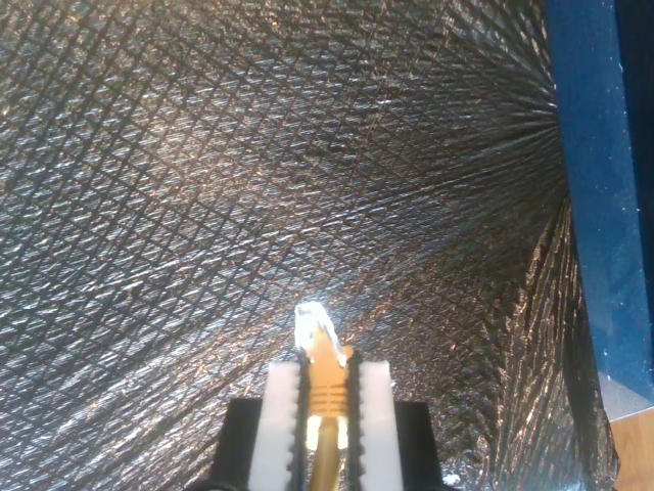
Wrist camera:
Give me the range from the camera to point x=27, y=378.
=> 29.3 centimetres
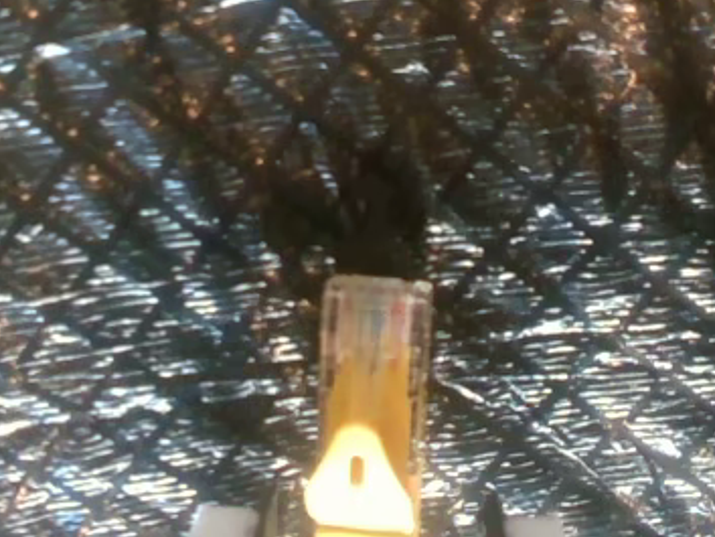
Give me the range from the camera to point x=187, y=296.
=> 14.1 centimetres
